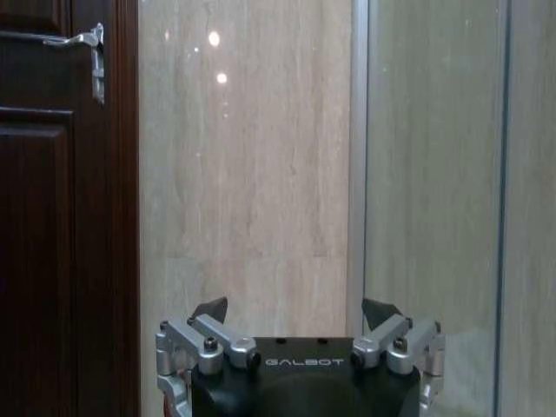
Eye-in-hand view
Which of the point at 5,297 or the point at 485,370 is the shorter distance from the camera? point at 485,370
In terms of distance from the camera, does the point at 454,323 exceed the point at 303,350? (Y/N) Y
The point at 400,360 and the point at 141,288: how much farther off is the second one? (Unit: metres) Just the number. 0.515
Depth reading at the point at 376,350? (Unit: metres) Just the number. 0.126
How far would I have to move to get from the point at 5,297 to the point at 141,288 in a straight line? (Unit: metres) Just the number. 0.367
